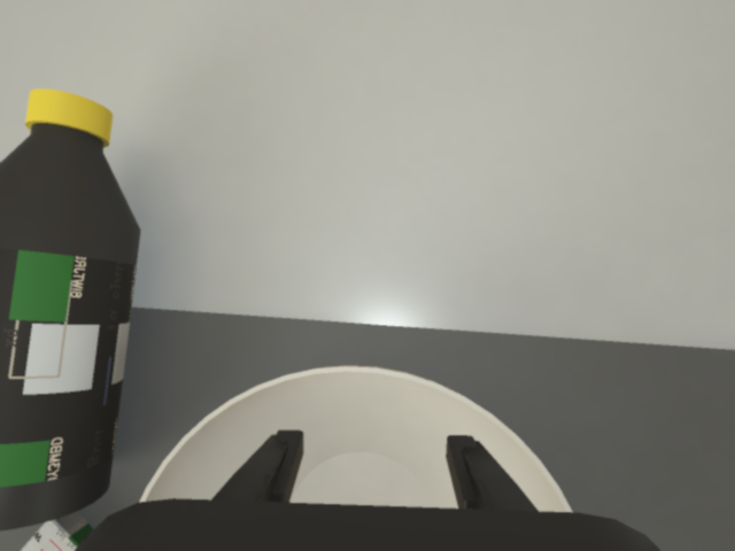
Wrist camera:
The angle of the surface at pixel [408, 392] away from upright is 34 degrees.
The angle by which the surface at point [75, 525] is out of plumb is 0 degrees.
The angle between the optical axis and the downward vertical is 5 degrees.
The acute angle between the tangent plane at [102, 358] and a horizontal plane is 80 degrees.
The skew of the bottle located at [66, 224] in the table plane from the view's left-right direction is 85 degrees.
